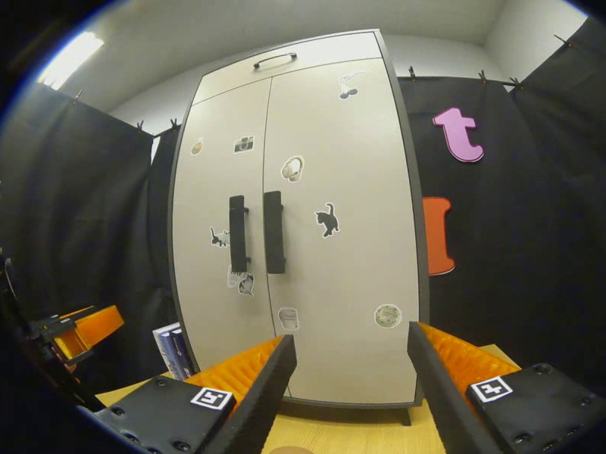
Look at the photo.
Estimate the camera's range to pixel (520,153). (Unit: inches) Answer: approx. 24.5in
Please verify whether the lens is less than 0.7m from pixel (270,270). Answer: yes
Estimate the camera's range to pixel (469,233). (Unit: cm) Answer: approx. 70.0cm
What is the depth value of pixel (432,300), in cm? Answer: approx. 75.1cm
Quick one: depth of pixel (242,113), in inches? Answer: approx. 17.6in
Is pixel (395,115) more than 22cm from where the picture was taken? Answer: yes
